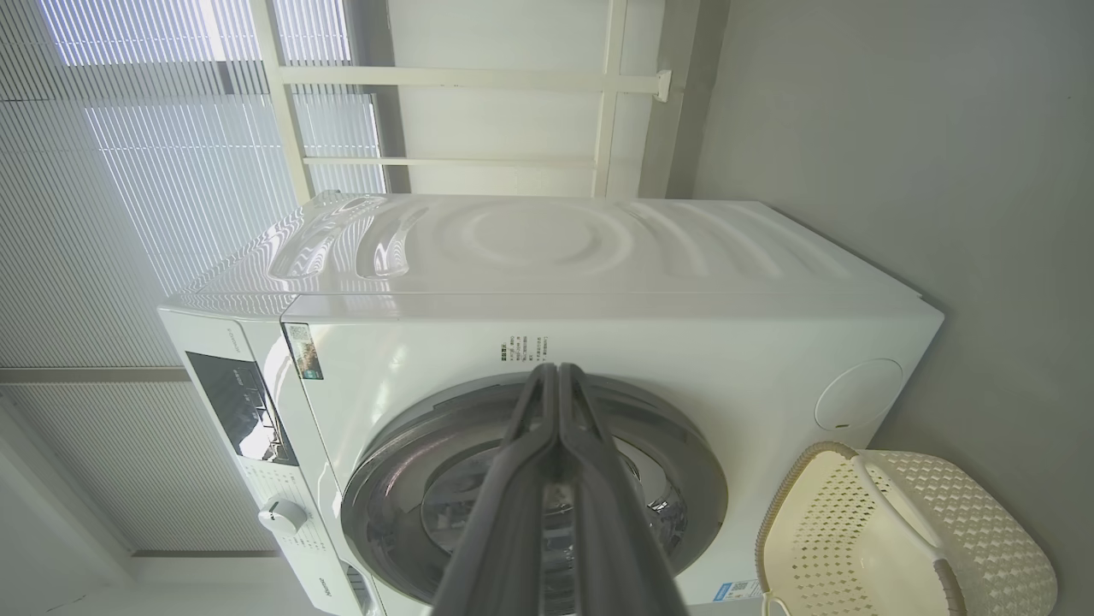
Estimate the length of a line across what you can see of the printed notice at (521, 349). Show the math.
True size: about 4.8 cm
Edges: (500, 349), (548, 349)
Size in the image = 548 - 500 = 48 px
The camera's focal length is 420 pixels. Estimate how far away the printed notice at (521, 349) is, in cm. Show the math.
Depth = focal length * true size / size in the image = 420 * 4.8 / 48 = 42.0 cm
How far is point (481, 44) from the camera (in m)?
1.103
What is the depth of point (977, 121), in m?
0.420
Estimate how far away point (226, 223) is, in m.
1.363
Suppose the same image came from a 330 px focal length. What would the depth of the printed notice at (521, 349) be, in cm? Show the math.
Depth = focal length * true size / size in the image = 330 * 4.8 / 48 = 33.0 cm
